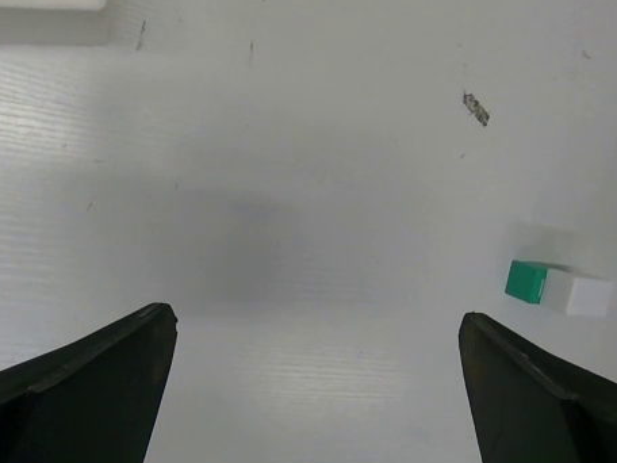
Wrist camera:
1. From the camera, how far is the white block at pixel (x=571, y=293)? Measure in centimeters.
It's roughly 40.3 cm from the lens.
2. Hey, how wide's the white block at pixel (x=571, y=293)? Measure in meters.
Approximately 0.031 m.
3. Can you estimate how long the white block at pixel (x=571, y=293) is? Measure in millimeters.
I'd put the white block at pixel (x=571, y=293) at 54 mm.
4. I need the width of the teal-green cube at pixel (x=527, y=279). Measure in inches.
Probably around 1.2 in.
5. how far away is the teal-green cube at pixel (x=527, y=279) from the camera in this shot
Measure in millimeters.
About 434 mm from the camera.
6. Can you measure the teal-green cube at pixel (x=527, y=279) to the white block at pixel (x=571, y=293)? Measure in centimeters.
Estimated: 4.0 cm.
